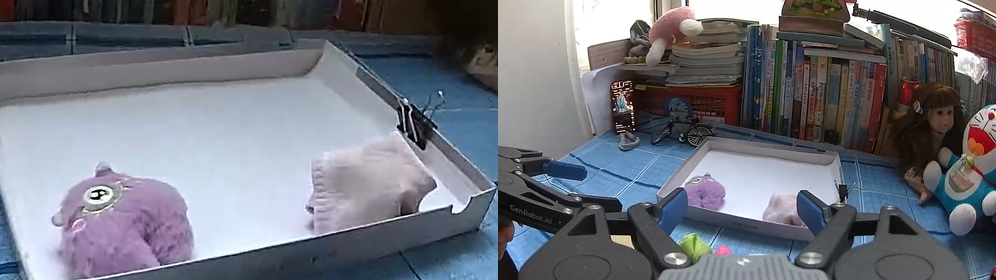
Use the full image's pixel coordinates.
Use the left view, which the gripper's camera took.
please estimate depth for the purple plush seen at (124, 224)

About 33.4 centimetres

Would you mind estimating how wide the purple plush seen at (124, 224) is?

About 7.0 centimetres

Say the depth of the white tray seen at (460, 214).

About 37.3 centimetres

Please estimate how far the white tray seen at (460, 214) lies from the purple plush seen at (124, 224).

About 21.0 centimetres

